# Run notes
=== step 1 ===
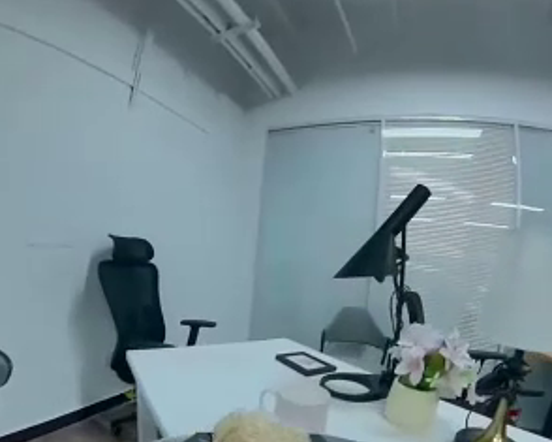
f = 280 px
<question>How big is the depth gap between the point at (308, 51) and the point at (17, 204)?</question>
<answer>around 171 cm</answer>
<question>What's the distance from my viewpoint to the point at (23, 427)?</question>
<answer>around 91 cm</answer>
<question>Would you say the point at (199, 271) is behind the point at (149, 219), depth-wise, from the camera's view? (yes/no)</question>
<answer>yes</answer>
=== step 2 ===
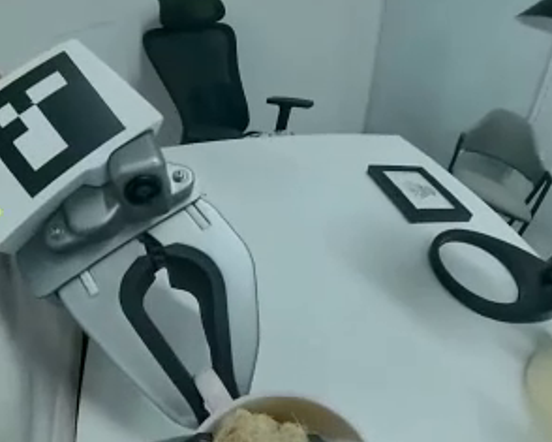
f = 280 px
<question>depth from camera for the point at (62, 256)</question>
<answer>around 12 cm</answer>
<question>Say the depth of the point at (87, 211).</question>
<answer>around 12 cm</answer>
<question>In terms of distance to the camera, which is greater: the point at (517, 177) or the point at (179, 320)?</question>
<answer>the point at (517, 177)</answer>
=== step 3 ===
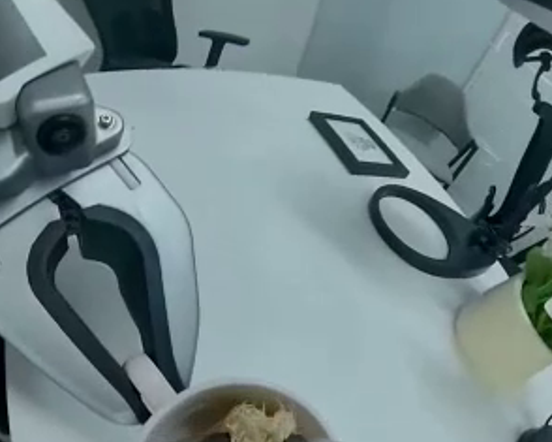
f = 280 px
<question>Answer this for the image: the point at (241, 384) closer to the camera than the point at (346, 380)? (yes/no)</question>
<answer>yes</answer>
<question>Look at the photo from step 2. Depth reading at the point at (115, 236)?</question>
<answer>around 13 cm</answer>
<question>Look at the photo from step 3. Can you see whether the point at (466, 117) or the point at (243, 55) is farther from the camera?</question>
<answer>the point at (243, 55)</answer>
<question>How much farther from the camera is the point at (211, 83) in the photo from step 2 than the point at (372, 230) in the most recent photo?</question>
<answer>100 cm</answer>
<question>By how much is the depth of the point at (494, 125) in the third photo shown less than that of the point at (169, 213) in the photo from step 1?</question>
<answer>58 cm</answer>
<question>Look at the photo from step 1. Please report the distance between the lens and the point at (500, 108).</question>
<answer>around 199 cm</answer>
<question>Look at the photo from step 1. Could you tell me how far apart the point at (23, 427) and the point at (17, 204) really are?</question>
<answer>around 119 cm</answer>
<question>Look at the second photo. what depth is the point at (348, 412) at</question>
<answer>around 17 cm</answer>
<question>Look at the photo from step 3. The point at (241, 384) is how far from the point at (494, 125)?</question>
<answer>around 197 cm</answer>
